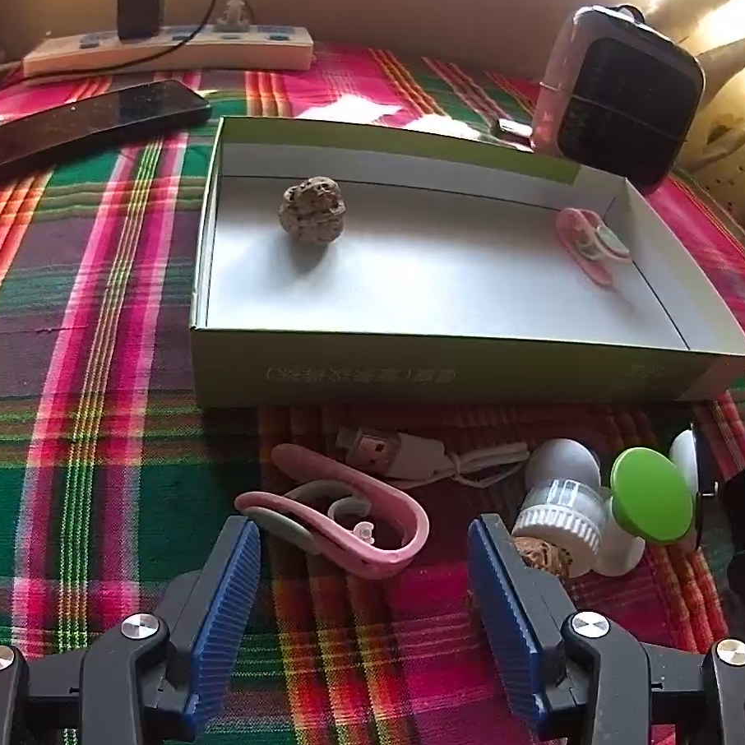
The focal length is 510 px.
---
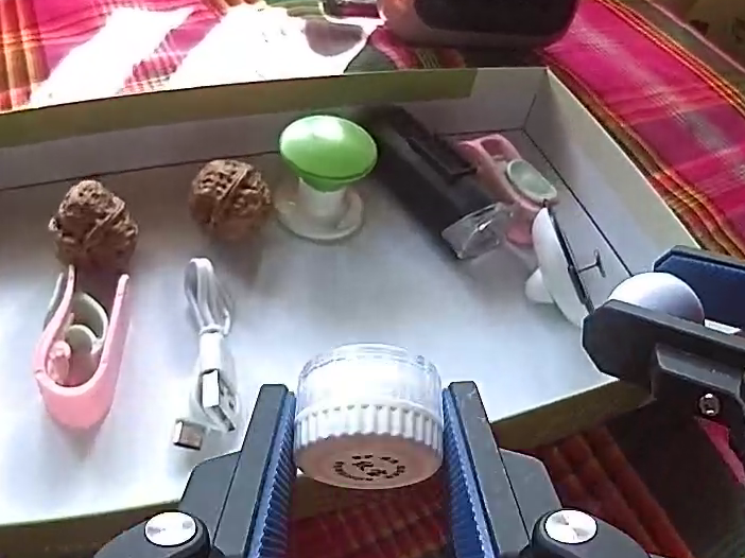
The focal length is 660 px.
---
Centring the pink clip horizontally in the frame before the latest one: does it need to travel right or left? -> left
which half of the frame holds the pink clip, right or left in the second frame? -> left
